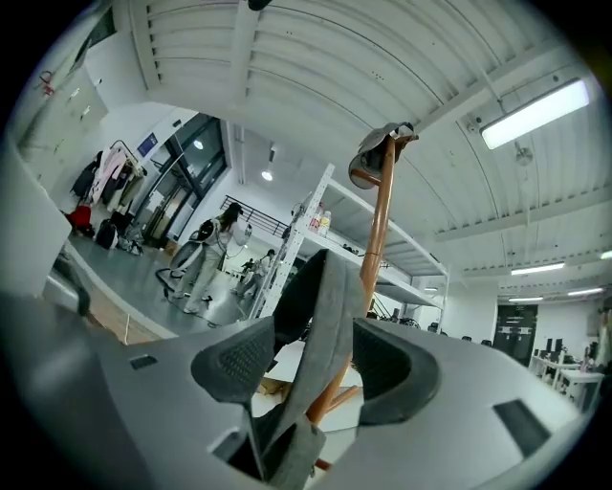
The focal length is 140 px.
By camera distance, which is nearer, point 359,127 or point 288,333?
point 288,333

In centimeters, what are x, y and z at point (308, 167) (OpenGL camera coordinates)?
(-2.9, 248.8, -420.9)

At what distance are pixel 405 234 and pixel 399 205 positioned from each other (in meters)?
1.30

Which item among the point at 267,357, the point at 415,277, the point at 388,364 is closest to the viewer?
the point at 388,364

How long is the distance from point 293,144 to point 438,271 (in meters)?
2.40

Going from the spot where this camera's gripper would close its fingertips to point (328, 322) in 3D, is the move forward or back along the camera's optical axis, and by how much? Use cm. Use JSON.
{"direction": "forward", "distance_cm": 3.7}

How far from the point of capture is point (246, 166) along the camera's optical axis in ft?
17.08

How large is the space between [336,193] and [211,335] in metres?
1.07

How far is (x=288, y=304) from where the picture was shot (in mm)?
218

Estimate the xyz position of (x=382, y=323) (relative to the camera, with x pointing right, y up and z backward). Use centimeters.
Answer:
(5.2, -5.4, -8.7)

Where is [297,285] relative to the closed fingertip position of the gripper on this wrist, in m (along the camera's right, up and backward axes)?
(-0.010, -0.007, -0.107)

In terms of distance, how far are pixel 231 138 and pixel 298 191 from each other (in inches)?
126.21

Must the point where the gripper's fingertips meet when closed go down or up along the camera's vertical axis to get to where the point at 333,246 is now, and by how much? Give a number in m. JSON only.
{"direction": "up", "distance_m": 0.054}

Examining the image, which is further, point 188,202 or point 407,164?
point 188,202

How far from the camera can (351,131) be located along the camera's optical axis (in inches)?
54.08

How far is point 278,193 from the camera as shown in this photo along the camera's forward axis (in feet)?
20.00

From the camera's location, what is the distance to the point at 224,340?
0.06m

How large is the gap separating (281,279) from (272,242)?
5.24 meters

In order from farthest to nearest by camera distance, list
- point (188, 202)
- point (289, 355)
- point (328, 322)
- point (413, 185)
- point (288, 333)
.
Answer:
point (188, 202) → point (413, 185) → point (289, 355) → point (288, 333) → point (328, 322)

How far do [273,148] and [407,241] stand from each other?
4.55 meters

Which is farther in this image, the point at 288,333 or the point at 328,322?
the point at 288,333

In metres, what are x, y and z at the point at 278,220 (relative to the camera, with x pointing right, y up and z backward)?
(-1.312, 1.116, -6.030)

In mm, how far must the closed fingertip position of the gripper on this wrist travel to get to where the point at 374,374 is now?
69

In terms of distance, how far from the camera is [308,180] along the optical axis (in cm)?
475.3

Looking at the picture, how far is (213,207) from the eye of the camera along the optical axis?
5345 mm

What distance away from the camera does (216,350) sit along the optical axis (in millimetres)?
53

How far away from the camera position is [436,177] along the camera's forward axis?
4.476 feet
